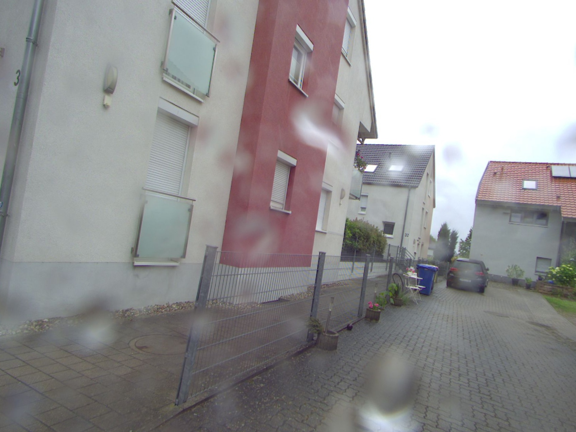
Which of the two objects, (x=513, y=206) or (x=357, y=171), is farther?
(x=513, y=206)

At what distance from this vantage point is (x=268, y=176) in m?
7.66

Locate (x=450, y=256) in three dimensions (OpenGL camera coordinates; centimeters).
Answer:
(1628, -384, -3462)

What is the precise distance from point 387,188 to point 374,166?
3237 mm

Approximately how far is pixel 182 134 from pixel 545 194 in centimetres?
2784

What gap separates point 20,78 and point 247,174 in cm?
379

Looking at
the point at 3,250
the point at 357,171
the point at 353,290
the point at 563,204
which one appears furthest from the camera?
the point at 563,204

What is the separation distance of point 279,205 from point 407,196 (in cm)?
1842

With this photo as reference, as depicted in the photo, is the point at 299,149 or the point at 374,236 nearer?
the point at 299,149

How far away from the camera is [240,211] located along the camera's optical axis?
727 centimetres

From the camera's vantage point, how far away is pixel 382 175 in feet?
87.4

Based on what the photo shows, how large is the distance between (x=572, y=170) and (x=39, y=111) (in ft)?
111

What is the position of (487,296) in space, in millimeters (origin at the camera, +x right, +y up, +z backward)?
(9231, -3568, -15870)

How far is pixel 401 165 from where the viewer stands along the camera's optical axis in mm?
27404

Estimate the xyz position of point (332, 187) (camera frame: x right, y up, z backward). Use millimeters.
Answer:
(1488, 939, -11918)

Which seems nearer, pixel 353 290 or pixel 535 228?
pixel 353 290

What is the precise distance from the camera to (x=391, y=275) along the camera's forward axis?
31.1 feet

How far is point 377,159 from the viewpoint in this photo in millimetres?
29214

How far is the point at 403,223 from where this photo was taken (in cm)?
2470

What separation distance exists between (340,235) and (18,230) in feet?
33.2

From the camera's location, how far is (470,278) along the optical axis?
16.4m

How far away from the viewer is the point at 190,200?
6425mm

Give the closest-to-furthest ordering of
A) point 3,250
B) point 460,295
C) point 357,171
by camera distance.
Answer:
point 3,250, point 357,171, point 460,295
